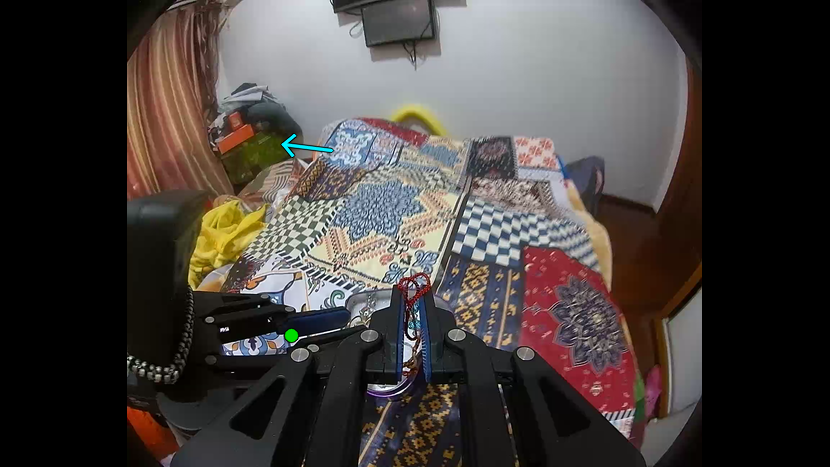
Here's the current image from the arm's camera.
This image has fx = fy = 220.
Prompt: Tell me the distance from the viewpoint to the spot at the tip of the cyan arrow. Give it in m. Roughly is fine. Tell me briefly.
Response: Maybe 1.42m.

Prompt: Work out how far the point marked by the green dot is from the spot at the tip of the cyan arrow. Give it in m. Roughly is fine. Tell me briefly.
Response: ~1.75m

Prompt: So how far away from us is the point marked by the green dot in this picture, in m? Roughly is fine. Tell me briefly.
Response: The camera is 0.13m from the point marked by the green dot.

